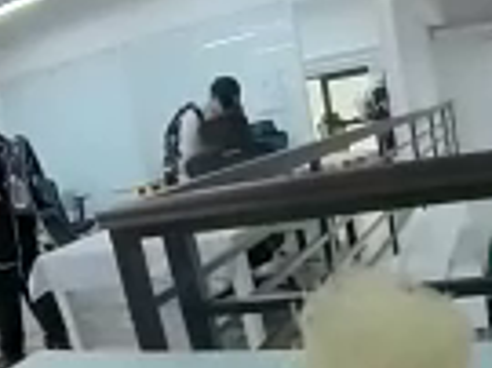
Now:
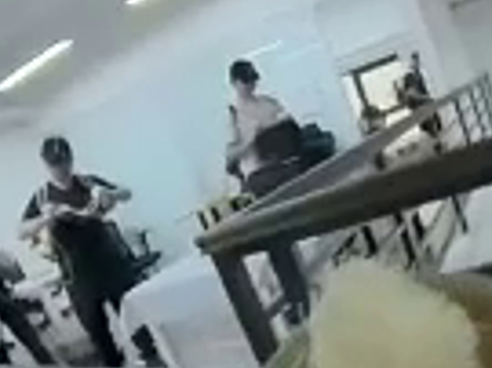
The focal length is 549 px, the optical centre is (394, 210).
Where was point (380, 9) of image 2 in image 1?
[358, 19]
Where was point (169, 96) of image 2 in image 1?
[133, 67]
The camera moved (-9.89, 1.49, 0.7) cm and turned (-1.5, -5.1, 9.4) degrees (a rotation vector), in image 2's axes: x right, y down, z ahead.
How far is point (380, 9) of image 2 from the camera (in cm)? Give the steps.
In image 1: (358, 19)
Lens distortion: too large to triangulate
Estimated depth ~ 500.5 cm
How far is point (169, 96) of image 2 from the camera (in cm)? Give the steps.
In image 1: (133, 67)
Lens distortion: too large to triangulate
Estimated depth ~ 533.5 cm
